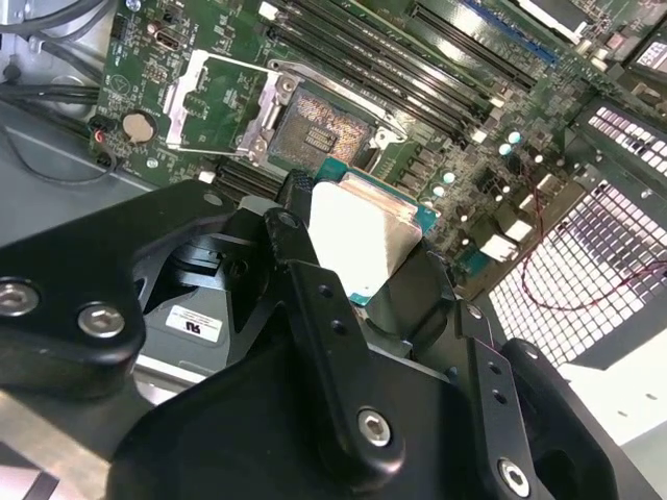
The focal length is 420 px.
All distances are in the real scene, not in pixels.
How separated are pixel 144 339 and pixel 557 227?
283 millimetres

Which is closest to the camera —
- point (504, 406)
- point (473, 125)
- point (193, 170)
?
point (504, 406)

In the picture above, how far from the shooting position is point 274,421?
63 millimetres

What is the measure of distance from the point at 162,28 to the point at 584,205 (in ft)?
0.93

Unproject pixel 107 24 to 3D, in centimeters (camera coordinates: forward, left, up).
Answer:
(25.9, 14.2, 14.2)

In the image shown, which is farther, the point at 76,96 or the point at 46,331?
the point at 76,96

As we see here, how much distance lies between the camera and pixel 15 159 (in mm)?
260

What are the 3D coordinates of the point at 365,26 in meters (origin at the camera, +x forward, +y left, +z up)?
(0.242, -0.020, 0.131)

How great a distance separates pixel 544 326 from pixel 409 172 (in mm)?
134

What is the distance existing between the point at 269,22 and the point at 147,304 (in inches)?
7.95

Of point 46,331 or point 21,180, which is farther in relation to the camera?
point 21,180

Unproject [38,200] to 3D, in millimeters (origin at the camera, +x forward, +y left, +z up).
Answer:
(246, 177, 29)

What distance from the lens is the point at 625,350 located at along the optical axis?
19.1 centimetres

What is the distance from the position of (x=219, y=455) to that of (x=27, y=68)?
0.33 m

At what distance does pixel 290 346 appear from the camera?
7.8 cm

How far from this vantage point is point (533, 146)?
0.28 metres

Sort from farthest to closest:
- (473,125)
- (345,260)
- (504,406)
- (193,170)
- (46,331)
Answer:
(193,170), (473,125), (345,260), (504,406), (46,331)

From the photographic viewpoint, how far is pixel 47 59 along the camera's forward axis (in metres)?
0.28

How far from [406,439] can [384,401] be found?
1.1 centimetres

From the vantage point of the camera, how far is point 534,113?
0.27 m

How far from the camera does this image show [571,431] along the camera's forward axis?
9.2 cm

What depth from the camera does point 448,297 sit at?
0.12m

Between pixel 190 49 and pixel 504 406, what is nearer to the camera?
pixel 504 406
